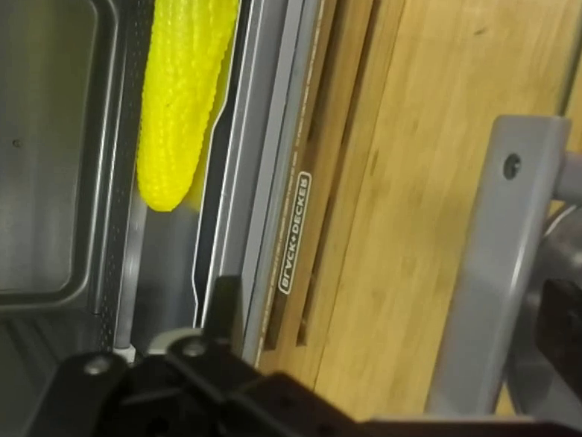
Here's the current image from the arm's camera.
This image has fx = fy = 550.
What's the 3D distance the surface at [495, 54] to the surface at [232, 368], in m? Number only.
0.217
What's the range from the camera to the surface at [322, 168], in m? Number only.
0.339
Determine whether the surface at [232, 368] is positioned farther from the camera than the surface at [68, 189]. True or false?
False
